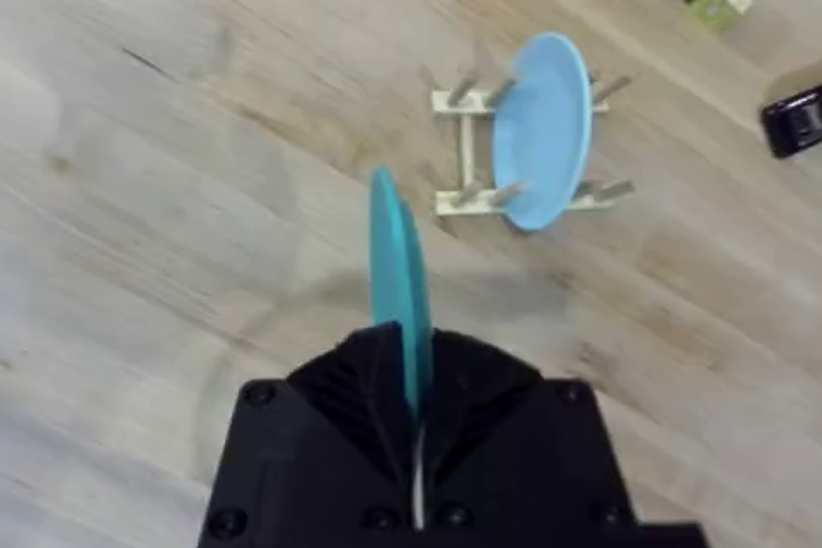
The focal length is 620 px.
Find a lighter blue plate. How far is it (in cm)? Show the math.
Location: (544, 110)
Edges: (536, 230), (548, 34)
Apparent size = sqrt((548 - 536)^2 + (230 - 34)^2) = 196 px
True size: about 11.1 cm
Depth = focal length * true size / apparent size = 620 * 11.1 / 196 = 35.1 cm
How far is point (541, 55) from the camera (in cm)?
36.2
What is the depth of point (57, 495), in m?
0.397
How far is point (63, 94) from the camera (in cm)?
39.3
